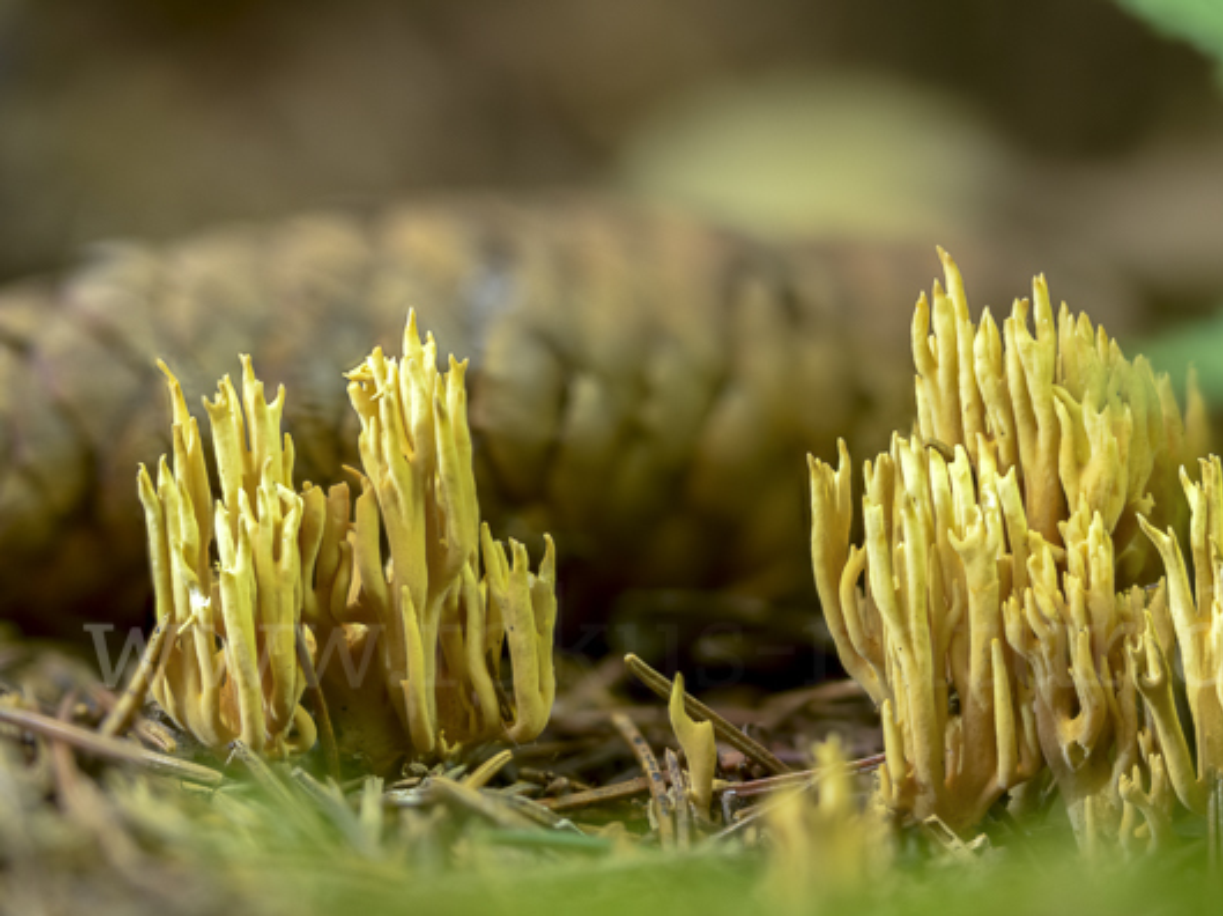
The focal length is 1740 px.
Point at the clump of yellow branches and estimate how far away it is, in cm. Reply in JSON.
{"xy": [1078, 591], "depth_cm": 12.7}
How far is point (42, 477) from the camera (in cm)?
16.7
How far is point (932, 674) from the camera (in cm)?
13.2
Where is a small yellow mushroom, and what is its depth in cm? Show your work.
Position in the image: (694, 748)
Edges: (676, 674), (708, 817)
Span in the image = √((708 - 676)² + (817 - 674)²) = 147 px
Actual span ≈ 1.1 cm
Distance = focal length × actual span / span in the image = 1740 × 1.1 / 147 = 13.0 cm
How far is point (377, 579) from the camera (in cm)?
14.0
